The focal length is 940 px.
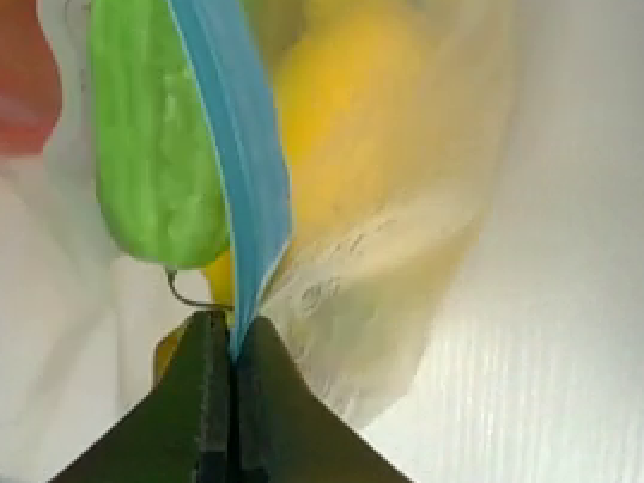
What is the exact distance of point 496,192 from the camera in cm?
39.7

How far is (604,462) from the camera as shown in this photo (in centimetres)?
39.0

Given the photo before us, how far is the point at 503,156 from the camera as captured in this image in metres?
0.395

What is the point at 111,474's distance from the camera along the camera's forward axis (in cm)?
8.4

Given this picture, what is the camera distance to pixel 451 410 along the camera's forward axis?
0.412 meters

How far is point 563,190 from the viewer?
1.270 ft

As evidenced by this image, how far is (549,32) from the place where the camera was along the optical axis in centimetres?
38.4

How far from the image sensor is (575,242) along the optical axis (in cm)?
38.7
